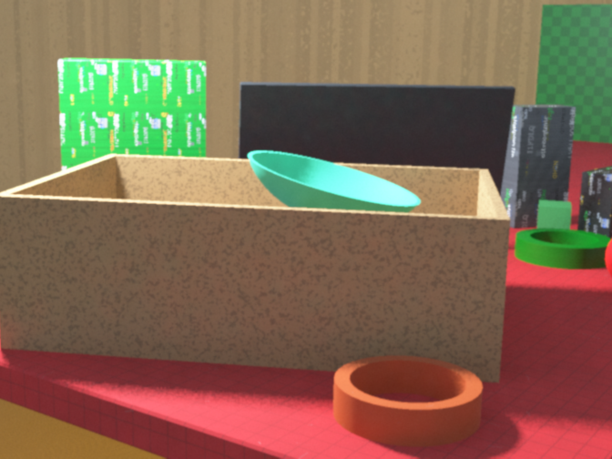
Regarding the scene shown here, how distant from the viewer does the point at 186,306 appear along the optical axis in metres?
0.682

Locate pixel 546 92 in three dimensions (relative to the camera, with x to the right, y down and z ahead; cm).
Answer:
(62.8, -35.7, 238.7)

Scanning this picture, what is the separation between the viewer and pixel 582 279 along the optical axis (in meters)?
0.961

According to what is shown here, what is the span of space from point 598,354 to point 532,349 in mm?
51

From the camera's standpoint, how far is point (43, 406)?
0.657 meters

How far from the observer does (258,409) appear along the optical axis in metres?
0.604

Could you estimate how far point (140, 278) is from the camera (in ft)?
2.237

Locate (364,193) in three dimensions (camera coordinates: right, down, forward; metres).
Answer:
(0.055, -0.034, 0.854)

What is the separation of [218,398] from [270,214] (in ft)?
0.444

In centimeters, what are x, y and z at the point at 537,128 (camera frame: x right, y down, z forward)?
(30.3, -13.2, 119.7)

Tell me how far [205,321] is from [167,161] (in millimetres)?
284

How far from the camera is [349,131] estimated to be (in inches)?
39.51

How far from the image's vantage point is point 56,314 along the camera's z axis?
69.7cm

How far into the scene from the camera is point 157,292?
0.682 metres

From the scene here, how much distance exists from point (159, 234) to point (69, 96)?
14.62 inches

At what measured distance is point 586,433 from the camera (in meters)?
0.579

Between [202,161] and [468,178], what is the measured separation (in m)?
0.264
